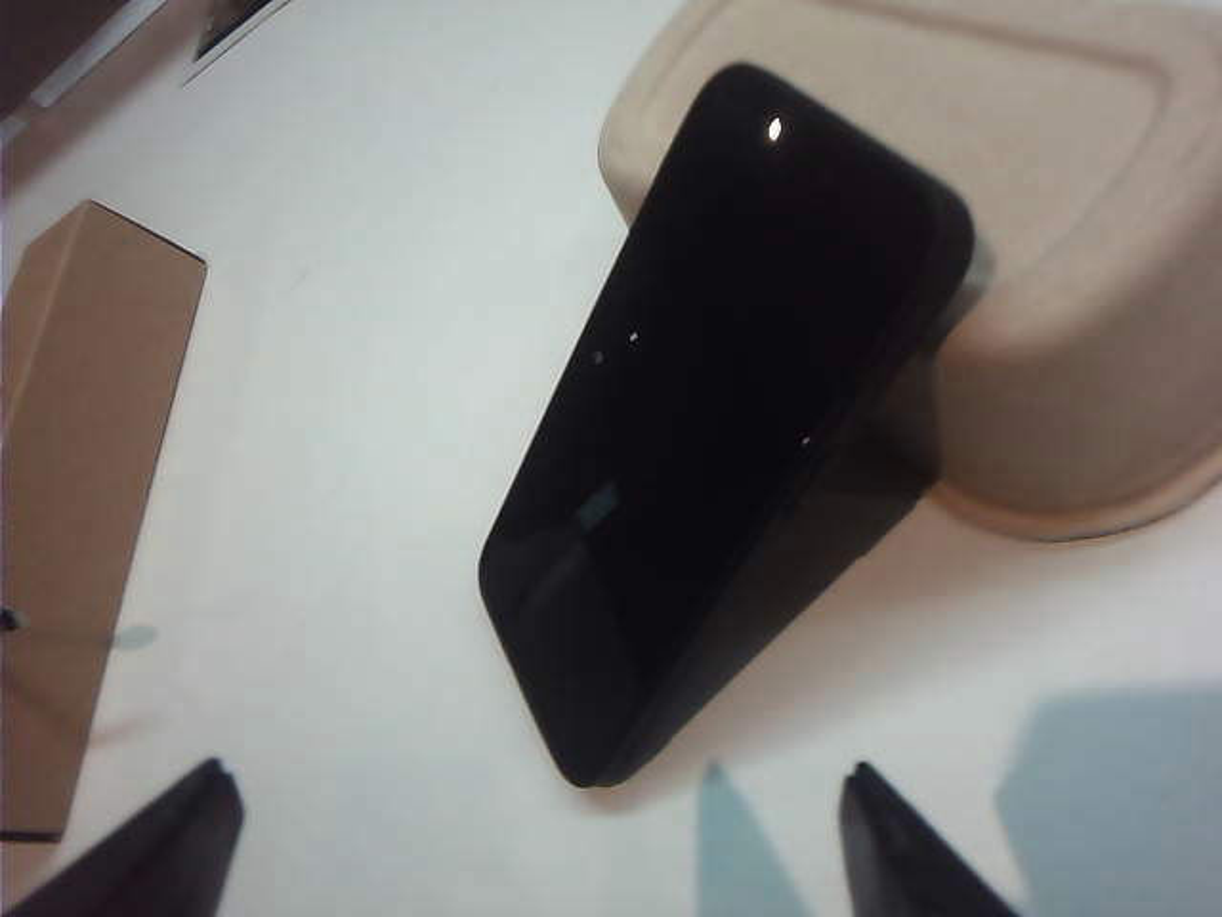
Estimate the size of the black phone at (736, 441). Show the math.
Actual size ~ 16.2 cm
Edges: (577, 784), (877, 142)
Apparent size = sqrt((877 - 577)**2 + (784 - 142)**2) = 709 px
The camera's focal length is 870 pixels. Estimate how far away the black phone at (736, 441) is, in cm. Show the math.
Depth = focal length * actual size / apparent size = 870 * 16.2 / 709 = 19.9 cm
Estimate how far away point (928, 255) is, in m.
0.151
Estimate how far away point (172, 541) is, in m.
0.399
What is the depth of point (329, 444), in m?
0.355
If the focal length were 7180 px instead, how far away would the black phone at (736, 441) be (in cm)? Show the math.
Depth = focal length * actual size / apparent size = 7180 * 16.2 / 709 = 164.1 cm
